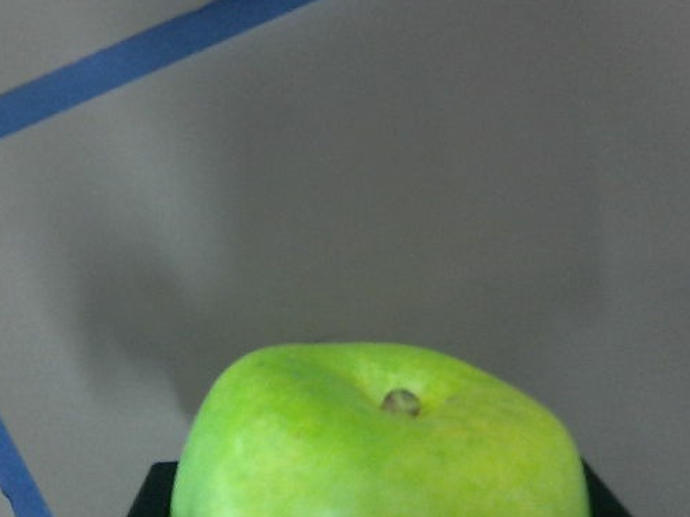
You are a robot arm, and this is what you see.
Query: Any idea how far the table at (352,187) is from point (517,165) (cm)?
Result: 4.1 centimeters
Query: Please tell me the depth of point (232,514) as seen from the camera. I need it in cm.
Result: 11.2 centimeters
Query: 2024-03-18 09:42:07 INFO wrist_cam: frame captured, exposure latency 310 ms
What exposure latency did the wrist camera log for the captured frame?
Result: The log gives an exposure latency of 310 ms.
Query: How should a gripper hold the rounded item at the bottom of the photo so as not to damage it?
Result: Grip it gently around its sides with just enough force to keep it from slipping, so it doesn't bruise.
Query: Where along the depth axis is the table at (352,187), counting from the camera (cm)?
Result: 16.1 centimeters
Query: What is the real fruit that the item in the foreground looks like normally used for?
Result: Eating
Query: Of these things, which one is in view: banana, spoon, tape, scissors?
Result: Tape
